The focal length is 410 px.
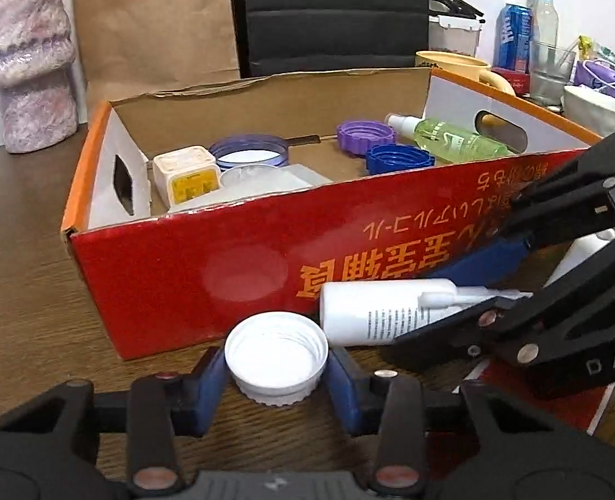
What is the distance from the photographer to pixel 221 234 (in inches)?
5.89

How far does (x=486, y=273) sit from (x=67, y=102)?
0.50 m

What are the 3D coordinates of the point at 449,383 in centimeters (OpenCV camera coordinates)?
(6.0, 5.6, 16.0)

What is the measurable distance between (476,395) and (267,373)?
0.262 feet

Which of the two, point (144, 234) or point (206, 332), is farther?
point (206, 332)

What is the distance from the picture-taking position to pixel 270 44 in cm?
45.5

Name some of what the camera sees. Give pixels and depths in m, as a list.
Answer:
- white bottle cap (276, 358): 0.152 m
- red cardboard box (225, 269): 0.159 m

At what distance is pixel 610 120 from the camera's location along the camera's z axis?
1.155ft

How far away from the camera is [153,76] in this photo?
45.9cm

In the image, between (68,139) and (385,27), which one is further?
(385,27)

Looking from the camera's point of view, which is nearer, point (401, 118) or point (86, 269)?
point (86, 269)

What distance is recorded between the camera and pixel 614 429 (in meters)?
0.13

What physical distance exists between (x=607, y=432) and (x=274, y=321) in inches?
6.19

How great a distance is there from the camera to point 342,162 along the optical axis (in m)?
0.35

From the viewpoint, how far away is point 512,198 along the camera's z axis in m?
0.19

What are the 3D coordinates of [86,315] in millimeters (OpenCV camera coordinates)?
(-115, 34, 193)

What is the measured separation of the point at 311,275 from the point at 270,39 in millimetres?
383

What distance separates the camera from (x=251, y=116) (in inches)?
14.02
